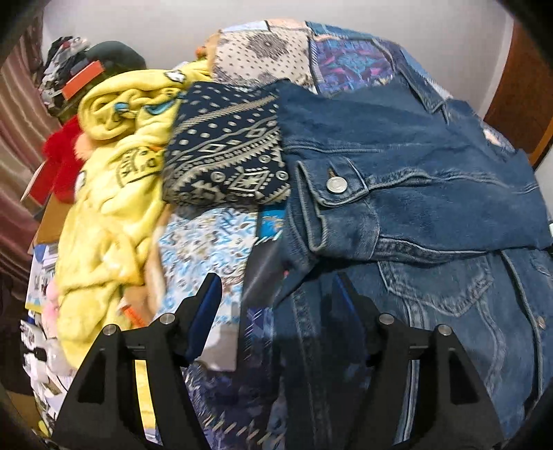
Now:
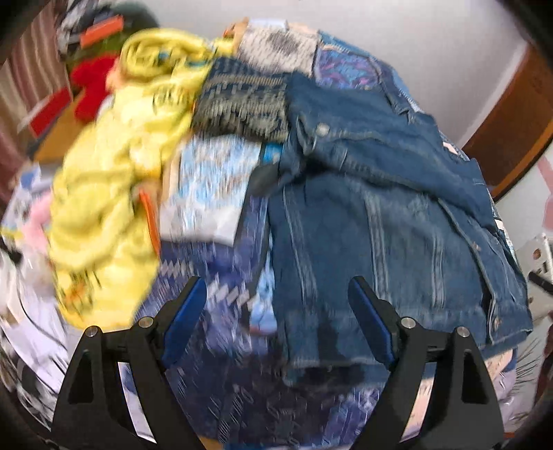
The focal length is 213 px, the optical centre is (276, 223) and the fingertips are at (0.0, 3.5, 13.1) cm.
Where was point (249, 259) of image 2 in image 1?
[257, 388]
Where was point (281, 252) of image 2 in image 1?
[295, 380]
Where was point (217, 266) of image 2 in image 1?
[221, 395]
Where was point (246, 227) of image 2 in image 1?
[249, 349]
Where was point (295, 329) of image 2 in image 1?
out of view
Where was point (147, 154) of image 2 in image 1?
[119, 254]
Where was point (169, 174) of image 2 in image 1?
[151, 275]
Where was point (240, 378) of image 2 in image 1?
out of view
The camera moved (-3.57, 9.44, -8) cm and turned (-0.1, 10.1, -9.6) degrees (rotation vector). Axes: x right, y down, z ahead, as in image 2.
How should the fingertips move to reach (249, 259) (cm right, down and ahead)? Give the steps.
In image 1: (257, 388)
Lens distortion: too large to triangulate
Depth by eye ≈ 20.8 cm
Right of the camera ≈ -2.8 cm
Down from the camera ≈ 3.6 cm
From the fingertips = (right, down, depth) - fingertips = (-2.8, 3.6, 20.8) - (0.0, 3.5, 13.1) = (-2.8, 0.1, 7.7) cm
Between the fingers? no
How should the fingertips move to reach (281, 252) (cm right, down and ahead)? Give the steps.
In image 1: (295, 380)
Lens distortion: too large to triangulate
Depth by eye ≈ 20.8 cm
Right of the camera = (x - centre x) * depth / focal length = (281 - 276) * 20.8 / 213 = 0.5 cm
Down from the camera = (y - centre y) * depth / focal length = (252 - 223) * 20.8 / 213 = 2.8 cm
From the fingertips = (right, down, depth) - fingertips = (0.5, 2.8, 20.8) - (0.0, 3.5, 13.1) = (0.5, -0.7, 7.7) cm
Between the fingers? no
